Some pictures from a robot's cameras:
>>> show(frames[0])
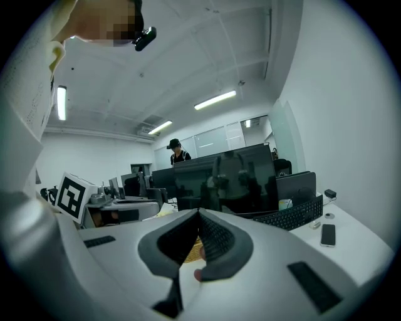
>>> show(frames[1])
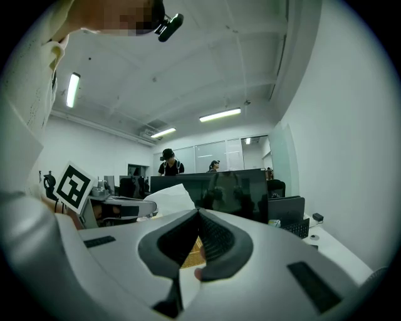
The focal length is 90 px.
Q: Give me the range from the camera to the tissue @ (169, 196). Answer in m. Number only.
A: 0.20
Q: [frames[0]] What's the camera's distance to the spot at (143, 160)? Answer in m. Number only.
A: 3.94
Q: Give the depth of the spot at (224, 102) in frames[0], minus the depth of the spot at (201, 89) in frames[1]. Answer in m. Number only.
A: 0.38
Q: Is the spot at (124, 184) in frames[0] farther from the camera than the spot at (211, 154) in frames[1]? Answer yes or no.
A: no
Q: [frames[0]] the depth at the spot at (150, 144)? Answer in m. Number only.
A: 4.35
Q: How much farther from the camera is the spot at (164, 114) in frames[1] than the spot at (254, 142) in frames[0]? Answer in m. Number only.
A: 0.47
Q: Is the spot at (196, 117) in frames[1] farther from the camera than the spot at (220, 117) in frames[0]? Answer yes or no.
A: yes
